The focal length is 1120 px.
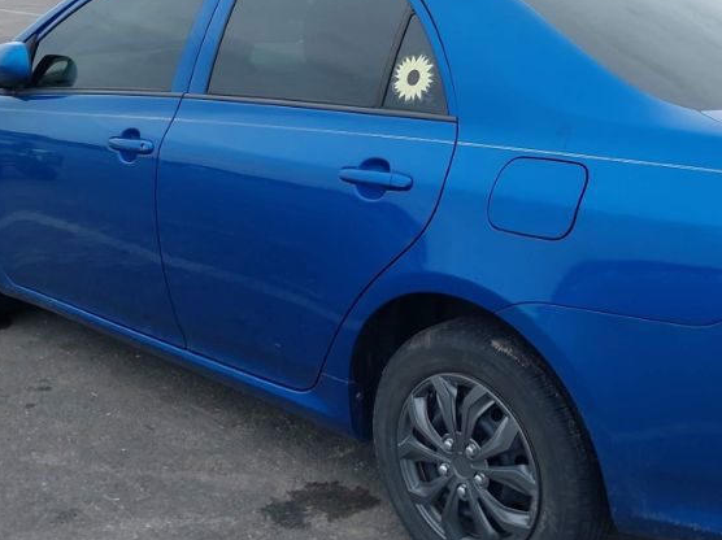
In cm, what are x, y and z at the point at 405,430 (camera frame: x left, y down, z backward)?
(-12, 42, -293)

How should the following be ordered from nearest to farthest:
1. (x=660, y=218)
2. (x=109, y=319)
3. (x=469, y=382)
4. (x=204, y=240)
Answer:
(x=660, y=218), (x=469, y=382), (x=204, y=240), (x=109, y=319)

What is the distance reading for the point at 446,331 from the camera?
9.07 ft

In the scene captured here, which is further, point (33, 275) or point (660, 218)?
point (33, 275)

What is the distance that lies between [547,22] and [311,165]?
0.73 m

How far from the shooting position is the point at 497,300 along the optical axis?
2.56 metres

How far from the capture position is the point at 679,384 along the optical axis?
2.31 m

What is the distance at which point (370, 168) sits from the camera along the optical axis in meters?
2.85

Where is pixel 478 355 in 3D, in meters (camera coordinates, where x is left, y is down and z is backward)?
(-0.28, 0.20, -2.66)

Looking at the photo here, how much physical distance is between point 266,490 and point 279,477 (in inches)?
3.6

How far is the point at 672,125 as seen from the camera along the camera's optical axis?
7.88 feet

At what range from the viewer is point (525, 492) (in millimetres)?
2684

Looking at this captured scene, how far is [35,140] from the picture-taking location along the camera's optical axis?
4039 mm

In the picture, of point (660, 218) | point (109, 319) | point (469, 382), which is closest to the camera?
point (660, 218)

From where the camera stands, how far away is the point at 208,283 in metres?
3.40

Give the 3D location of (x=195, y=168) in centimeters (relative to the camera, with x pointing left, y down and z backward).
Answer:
(49, -30, -335)

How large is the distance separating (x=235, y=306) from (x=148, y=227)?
1.46ft

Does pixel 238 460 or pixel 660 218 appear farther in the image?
pixel 238 460

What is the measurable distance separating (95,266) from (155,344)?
1.19 feet

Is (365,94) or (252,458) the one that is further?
(252,458)

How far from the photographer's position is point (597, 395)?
2438mm

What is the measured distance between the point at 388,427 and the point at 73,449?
129 centimetres

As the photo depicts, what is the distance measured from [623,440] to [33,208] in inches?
98.4
